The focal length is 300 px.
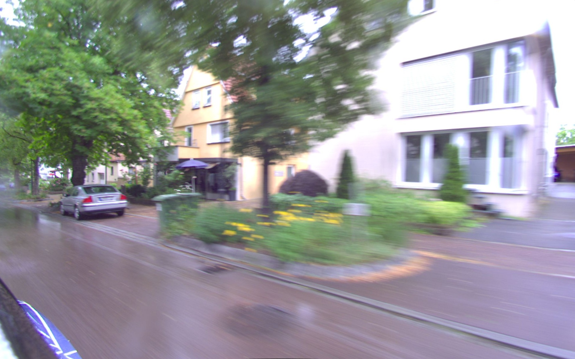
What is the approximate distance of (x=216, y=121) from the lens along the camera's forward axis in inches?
784

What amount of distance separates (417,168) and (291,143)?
7.55 metres

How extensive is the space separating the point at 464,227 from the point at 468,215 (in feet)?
4.37

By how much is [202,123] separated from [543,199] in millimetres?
19001

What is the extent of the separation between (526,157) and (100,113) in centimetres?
1611

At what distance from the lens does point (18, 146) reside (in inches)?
1007

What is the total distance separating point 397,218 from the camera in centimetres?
527

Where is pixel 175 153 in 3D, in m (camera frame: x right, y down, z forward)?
(-7.24, -1.67, 20.13)

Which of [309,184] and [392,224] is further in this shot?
[309,184]

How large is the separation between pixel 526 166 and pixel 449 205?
5446 mm

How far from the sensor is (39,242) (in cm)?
764

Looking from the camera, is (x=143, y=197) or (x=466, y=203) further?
(x=143, y=197)

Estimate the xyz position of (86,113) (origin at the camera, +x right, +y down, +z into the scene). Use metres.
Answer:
(-8.61, -2.79, 13.09)

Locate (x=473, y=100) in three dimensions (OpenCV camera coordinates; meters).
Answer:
(6.57, -2.64, 10.34)

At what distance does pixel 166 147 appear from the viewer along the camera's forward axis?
2078cm

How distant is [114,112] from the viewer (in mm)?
12399

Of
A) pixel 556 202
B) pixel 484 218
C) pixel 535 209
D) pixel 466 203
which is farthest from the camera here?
pixel 556 202

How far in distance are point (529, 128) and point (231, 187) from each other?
14.6 metres

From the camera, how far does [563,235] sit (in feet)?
22.2

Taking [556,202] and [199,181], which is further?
[199,181]

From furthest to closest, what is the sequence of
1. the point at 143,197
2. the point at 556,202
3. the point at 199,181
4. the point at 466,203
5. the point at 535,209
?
1. the point at 199,181
2. the point at 143,197
3. the point at 556,202
4. the point at 535,209
5. the point at 466,203

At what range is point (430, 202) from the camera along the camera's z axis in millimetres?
8343

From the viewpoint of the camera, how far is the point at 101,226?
10.3 metres
